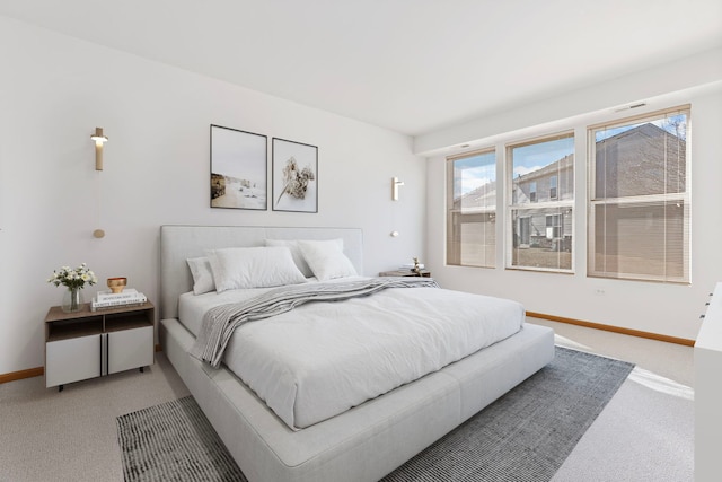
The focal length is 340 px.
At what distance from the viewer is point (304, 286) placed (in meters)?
2.79

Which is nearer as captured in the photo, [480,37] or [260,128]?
[480,37]

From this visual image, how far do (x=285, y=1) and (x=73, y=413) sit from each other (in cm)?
301

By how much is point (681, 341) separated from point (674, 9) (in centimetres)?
298

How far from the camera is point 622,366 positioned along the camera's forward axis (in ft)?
9.23

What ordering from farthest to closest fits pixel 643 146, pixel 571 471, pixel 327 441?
pixel 643 146 > pixel 571 471 > pixel 327 441

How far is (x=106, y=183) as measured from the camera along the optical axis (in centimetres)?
287

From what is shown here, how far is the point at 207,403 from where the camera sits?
1.83m

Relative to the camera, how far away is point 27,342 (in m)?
2.59

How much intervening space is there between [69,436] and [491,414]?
8.00 ft

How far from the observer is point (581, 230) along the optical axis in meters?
3.99

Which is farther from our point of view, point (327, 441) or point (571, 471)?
point (571, 471)

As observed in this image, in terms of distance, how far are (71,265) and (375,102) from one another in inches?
134

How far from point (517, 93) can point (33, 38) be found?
4.44m

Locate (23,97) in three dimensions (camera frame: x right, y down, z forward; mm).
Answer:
(-2572, -1091, 2551)

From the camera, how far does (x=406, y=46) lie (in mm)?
2822

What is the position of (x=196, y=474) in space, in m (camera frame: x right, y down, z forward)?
(-0.77, 1.09, 1.57)

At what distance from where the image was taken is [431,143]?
5238 mm

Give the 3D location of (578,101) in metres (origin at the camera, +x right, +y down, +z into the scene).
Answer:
(2.39, -1.54, 3.69)

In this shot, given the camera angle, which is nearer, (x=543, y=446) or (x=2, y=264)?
(x=543, y=446)

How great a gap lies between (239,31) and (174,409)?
9.11 ft

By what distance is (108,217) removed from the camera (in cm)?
289

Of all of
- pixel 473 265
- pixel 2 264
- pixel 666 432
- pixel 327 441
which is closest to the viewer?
pixel 327 441
